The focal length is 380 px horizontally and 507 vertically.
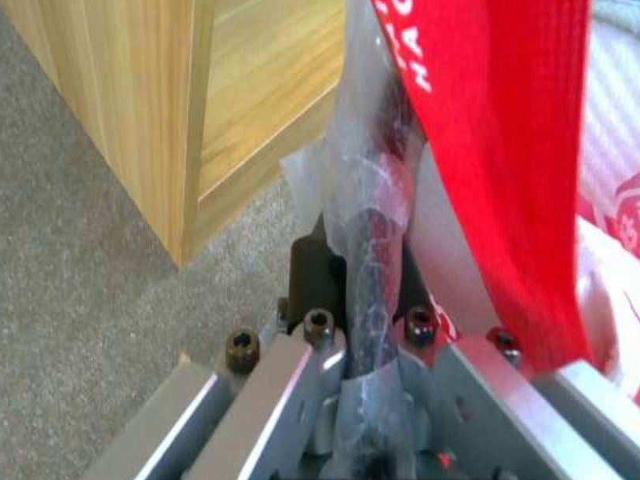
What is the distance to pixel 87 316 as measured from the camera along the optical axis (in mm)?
349

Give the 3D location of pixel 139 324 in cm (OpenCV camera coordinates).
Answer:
(-17.4, 6.1, 36.3)

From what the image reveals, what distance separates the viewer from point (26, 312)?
13.14 inches

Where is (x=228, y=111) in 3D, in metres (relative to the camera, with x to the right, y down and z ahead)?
(-0.091, -0.095, 0.374)

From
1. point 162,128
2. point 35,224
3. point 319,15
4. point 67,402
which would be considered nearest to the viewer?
point 162,128

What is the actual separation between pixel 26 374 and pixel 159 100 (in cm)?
21.9

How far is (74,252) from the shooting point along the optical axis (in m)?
0.365

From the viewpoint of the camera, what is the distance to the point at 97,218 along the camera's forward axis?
38.4 centimetres

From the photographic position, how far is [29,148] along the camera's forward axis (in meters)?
0.385

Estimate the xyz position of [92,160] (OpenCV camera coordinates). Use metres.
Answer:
(-0.246, -0.064, 0.403)

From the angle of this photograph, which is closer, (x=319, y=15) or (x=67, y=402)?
(x=67, y=402)

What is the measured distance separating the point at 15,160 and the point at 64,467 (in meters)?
0.236

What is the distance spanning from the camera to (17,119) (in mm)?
391

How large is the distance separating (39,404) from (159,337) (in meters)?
0.102

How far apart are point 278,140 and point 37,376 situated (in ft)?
0.888

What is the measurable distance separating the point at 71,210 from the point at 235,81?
7.63 inches

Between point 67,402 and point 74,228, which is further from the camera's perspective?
point 74,228

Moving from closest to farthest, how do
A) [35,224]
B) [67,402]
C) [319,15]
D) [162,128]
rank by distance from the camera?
[162,128] → [67,402] → [35,224] → [319,15]

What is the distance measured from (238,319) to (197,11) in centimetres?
25.0

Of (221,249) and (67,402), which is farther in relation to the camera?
(221,249)

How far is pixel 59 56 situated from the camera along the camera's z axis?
363mm

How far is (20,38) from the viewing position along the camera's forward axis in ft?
1.396

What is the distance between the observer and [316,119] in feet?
1.475
